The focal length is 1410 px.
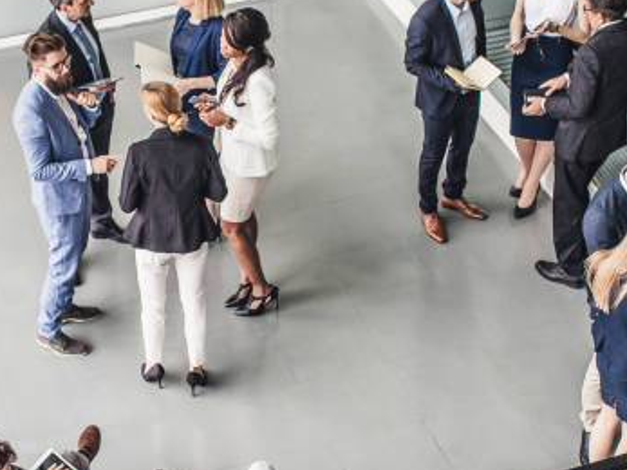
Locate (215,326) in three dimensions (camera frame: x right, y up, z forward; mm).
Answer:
(-542, -507, 7800)

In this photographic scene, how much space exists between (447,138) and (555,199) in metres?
0.74

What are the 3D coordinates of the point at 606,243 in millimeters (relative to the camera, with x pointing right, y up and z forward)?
(1397, -39, 6750)

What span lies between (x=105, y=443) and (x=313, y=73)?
385 cm

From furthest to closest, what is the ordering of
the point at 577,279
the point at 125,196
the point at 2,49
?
the point at 2,49
the point at 577,279
the point at 125,196

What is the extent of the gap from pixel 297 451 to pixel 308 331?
93cm

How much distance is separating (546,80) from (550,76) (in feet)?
0.10

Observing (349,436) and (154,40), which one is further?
(154,40)

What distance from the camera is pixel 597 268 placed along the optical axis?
19.7 ft

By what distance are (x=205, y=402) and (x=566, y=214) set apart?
227 cm

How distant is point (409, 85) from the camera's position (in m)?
9.81

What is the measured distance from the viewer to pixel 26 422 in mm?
7169

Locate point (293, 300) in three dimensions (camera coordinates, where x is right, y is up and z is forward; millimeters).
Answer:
(-113, -374, 7971)

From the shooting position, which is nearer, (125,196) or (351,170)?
(125,196)

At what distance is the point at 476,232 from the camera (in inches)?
333

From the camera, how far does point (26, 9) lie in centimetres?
1038

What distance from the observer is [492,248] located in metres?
8.34

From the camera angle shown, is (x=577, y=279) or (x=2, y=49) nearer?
(x=577, y=279)

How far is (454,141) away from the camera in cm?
828

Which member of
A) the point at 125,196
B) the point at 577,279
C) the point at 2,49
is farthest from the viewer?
the point at 2,49

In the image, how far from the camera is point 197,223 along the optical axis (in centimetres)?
677

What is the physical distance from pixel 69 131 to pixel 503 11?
353cm

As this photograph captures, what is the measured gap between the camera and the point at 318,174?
9001mm
